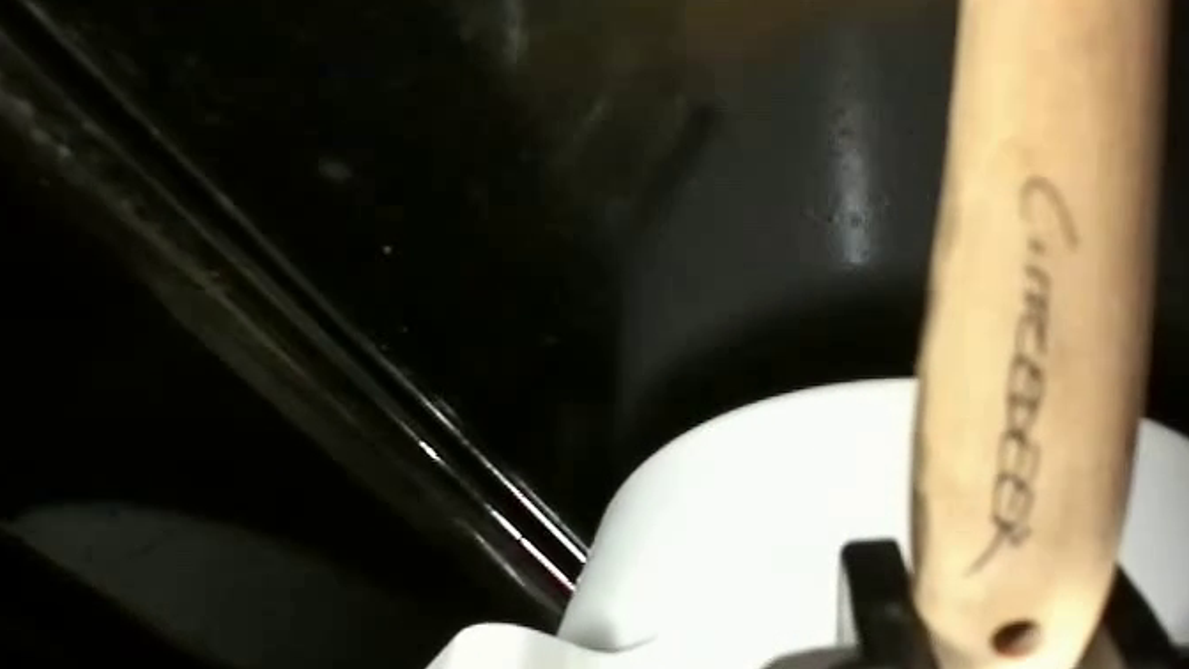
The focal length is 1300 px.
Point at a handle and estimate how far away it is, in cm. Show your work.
Location: (1037, 322)
Edges: (932, 282), (1149, 299)
Size in pixels = √((1149 − 932)² + (299 − 282)²) = 218 px
Actual size ≈ 2.4 cm
Depth = focal length × actual size / size in pixels = 1300 × 2.4 / 218 = 14.3 cm
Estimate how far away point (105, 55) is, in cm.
29.3
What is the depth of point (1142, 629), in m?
0.143
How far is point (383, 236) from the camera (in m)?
0.333
